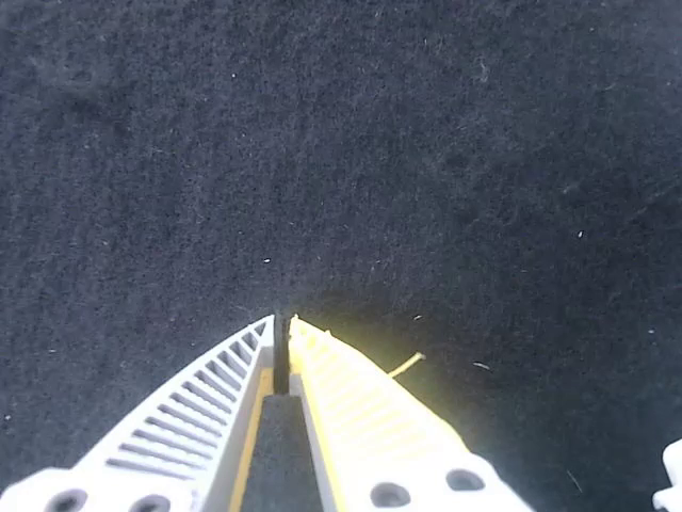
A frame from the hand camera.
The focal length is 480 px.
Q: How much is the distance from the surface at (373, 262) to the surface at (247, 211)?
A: approx. 41mm
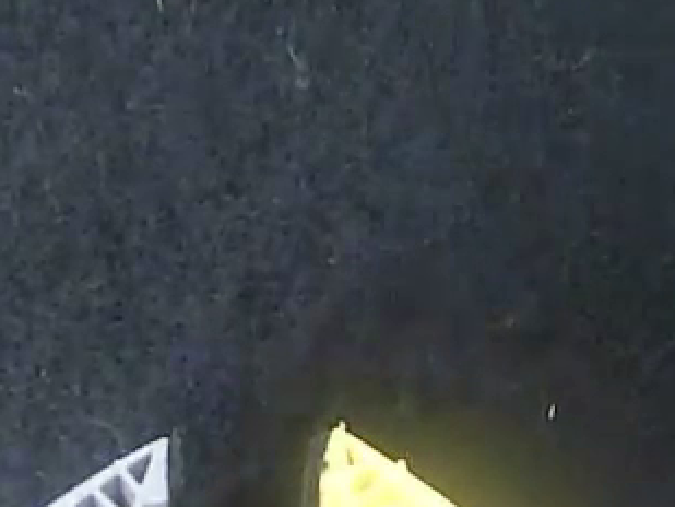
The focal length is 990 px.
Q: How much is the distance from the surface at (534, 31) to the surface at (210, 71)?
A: approx. 44mm
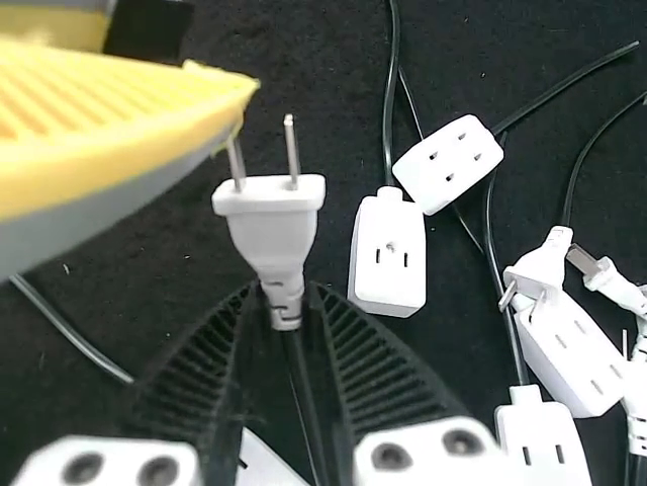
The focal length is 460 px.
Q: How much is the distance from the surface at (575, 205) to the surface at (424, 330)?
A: approx. 108mm
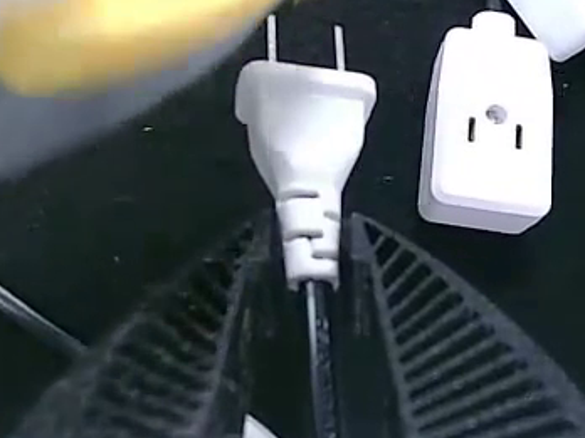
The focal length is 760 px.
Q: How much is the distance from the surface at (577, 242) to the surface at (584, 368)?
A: approx. 32mm
